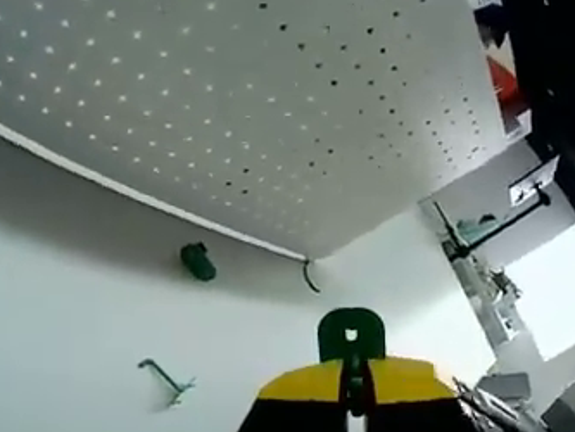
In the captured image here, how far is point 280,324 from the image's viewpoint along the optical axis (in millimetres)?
459

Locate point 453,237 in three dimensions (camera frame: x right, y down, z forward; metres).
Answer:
(0.977, 0.140, 2.012)

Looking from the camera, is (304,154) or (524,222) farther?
(524,222)

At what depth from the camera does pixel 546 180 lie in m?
1.872

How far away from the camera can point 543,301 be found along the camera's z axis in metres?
4.250

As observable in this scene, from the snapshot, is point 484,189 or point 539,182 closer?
point 539,182

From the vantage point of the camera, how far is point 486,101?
36.4 cm

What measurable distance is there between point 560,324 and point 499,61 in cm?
378.9

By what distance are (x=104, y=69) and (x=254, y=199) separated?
9.16 inches

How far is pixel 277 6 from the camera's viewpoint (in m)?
0.231

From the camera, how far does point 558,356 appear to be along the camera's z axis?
12.611ft

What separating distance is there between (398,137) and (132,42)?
292mm

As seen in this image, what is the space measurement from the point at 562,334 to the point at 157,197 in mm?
5601

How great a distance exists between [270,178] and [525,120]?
519.0cm

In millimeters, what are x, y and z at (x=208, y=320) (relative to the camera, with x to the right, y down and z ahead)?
(-85, 108, 365)

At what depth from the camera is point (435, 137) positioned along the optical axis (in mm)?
404

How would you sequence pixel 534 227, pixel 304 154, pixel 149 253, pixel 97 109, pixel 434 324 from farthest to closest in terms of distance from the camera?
pixel 534 227 → pixel 434 324 → pixel 304 154 → pixel 149 253 → pixel 97 109

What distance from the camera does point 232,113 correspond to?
0.310 metres

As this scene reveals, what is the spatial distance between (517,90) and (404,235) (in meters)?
3.994

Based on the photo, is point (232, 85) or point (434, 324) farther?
point (434, 324)

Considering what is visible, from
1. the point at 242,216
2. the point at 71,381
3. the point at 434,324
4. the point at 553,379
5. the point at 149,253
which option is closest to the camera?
the point at 71,381

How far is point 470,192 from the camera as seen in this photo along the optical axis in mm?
4958

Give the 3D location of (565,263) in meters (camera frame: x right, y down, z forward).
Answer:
(4.073, 0.807, 4.260)
